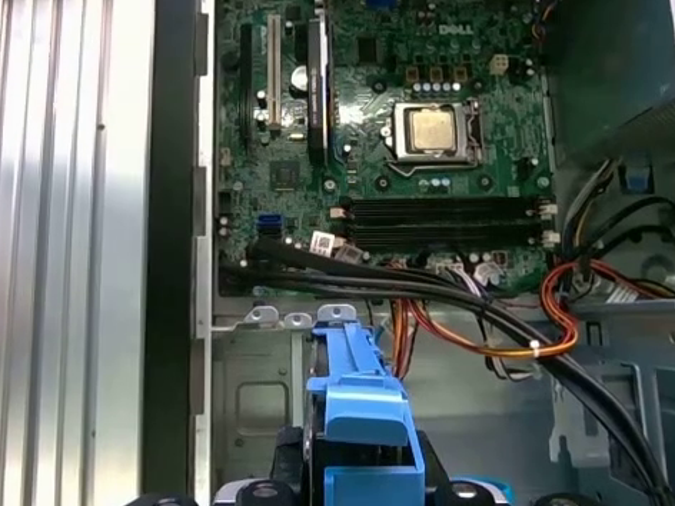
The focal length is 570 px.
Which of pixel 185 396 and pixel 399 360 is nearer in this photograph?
pixel 185 396

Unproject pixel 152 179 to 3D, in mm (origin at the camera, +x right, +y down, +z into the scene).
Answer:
(-82, -32, 246)

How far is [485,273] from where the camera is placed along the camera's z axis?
0.39 metres

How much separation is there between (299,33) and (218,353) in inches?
9.58

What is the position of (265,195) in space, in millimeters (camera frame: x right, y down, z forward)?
(-52, -42, 405)

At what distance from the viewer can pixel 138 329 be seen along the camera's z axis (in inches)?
16.05

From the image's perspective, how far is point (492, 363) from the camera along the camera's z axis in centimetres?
35.8

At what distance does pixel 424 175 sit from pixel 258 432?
0.714 ft

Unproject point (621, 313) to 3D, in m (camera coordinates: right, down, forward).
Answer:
(0.165, 0.035, 0.333)

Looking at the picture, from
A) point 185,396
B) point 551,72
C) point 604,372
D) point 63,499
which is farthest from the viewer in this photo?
point 551,72

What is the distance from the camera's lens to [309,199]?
40.7 centimetres

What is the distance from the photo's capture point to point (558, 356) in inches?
12.62

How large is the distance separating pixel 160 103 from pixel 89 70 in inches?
8.83

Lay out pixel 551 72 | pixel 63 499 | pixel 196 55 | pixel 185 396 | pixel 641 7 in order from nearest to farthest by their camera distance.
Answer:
pixel 185 396, pixel 196 55, pixel 641 7, pixel 63 499, pixel 551 72

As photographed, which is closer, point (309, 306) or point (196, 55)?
point (196, 55)

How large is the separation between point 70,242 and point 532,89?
1.200 ft

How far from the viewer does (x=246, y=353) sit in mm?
405

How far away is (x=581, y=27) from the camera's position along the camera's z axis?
1.248 ft

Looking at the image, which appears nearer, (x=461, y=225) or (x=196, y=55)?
(x=196, y=55)

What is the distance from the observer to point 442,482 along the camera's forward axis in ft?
0.38

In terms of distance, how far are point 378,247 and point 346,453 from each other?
0.29 m

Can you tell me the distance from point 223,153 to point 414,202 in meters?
0.14

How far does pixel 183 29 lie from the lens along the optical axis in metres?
0.25
